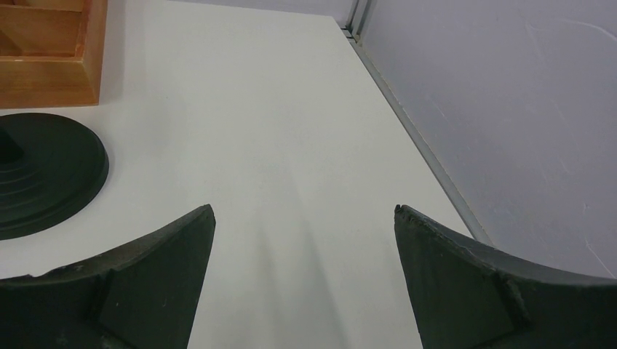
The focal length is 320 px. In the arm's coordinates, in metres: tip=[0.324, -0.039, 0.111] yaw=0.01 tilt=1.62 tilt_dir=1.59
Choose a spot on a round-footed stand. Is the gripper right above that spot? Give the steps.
Round-footed stand: at (54, 163)
Going straight down, the gripper lands at: (274, 292)
Gap right in the picture ≈ -0.175 m
Gap up in the picture ≈ 0.079 m
Picture right, in the arm's axes = (cos(yaw), sin(yaw)) = (cos(0.01), sin(0.01)) = (1.000, 0.010)
Picture up, in the arm's axes = (-sin(yaw), cos(yaw)) = (-0.010, 1.000)
Move = gap right · picture right + gap up · picture up = -0.175 · (1.000, 0.010) + 0.079 · (-0.010, 1.000) = (-0.176, 0.077) m
New position = tip + move = (0.324, -0.039) + (-0.176, 0.077) = (0.148, 0.038) m
Distance to move = √((-0.176)² + 0.077²) = 0.192 m
Lined up (within 0.02 m)? 0.192 ≥ 0.02, so no
